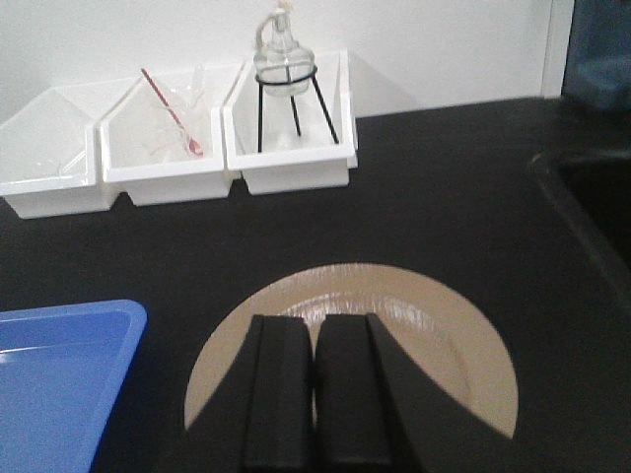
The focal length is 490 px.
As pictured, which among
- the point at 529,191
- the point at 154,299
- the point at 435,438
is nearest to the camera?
the point at 435,438

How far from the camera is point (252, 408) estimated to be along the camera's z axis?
0.270ft

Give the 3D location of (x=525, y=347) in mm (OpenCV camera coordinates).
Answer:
(164, 98, 382)

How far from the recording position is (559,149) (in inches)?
24.00

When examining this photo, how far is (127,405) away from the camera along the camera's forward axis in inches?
15.53

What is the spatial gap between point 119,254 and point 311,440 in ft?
1.78

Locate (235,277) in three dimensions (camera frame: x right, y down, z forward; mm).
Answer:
(-82, 58, 504)

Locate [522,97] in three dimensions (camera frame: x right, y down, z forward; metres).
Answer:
(0.314, -0.189, 0.745)

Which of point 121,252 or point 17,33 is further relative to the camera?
point 17,33

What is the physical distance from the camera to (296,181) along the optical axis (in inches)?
24.03

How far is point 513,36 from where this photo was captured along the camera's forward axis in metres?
0.70

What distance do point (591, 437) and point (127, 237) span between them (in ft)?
1.66

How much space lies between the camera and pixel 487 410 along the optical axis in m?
0.30

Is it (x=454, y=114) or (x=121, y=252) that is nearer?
(x=121, y=252)

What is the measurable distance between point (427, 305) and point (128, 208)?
0.44 metres

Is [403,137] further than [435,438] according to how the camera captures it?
Yes

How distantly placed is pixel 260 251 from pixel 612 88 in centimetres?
49.6

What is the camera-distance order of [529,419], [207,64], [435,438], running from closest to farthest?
[435,438] < [529,419] < [207,64]

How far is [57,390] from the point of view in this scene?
41.6cm

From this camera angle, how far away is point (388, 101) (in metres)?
0.76

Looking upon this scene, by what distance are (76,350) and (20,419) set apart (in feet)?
0.23

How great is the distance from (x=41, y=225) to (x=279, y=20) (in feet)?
1.34

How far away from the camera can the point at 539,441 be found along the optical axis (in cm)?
32.2
